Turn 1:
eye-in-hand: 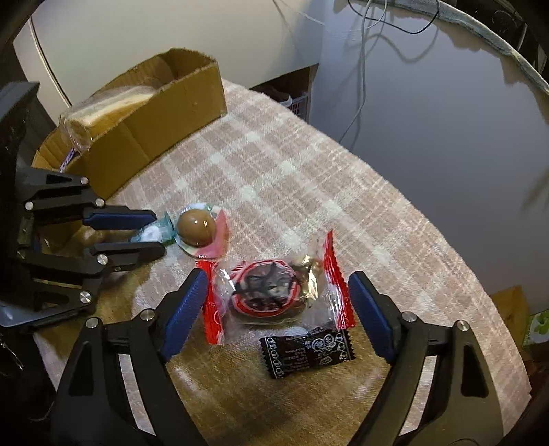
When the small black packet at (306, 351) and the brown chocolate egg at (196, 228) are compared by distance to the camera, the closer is the small black packet.
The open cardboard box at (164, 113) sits 15.1 cm from the camera.
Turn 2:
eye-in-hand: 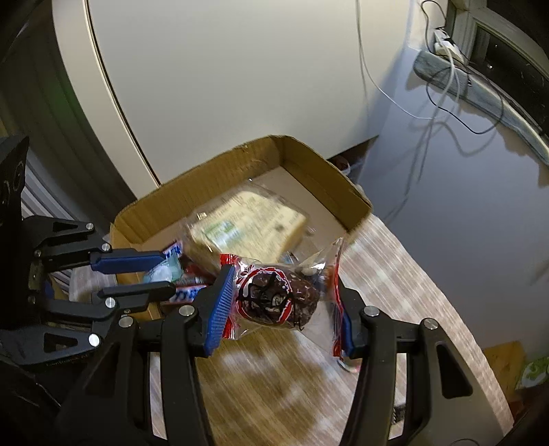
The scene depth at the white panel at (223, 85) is 24.0 cm.
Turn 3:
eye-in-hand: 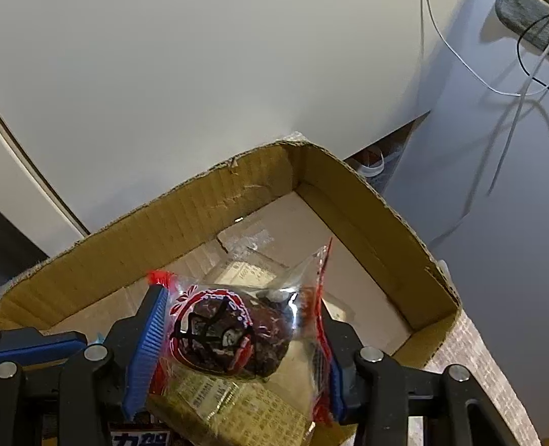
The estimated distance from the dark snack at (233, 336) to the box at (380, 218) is 14.2 cm.
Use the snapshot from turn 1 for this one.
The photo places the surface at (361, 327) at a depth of 11.2 cm.
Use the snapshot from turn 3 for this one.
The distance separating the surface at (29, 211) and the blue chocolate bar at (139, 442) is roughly 18.2 cm.
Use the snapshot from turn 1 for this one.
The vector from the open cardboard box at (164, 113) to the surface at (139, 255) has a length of 12.1 cm.
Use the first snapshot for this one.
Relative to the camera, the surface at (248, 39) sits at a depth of 33.8 cm.
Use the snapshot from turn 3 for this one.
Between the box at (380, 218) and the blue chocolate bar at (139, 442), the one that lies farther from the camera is the box.
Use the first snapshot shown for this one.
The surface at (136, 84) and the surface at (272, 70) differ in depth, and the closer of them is the surface at (136, 84).
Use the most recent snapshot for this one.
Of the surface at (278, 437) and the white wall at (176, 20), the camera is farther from the white wall at (176, 20).
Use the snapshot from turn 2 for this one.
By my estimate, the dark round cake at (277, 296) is 8.9 cm from the camera.
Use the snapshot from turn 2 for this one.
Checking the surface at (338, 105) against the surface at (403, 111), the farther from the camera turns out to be the surface at (403, 111).
